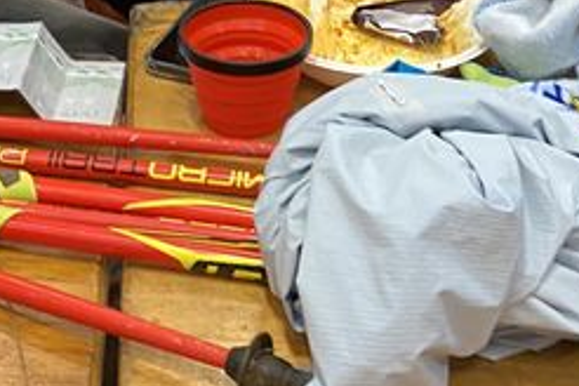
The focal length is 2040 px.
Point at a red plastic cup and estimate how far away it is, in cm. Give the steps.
Pixel: (243, 64)
Endpoints: (241, 1), (248, 137)
Size in the image = sqrt((248 - 241)^2 + (137 - 1)^2) = 136 px
True size: about 11.5 cm
Depth = focal length * true size / size in the image = 2040 * 11.5 / 136 = 172.5 cm
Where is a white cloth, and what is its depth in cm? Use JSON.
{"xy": [441, 234], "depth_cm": 143.6}
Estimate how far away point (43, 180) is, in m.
1.632
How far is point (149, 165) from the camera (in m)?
1.645
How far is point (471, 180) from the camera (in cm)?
146.5
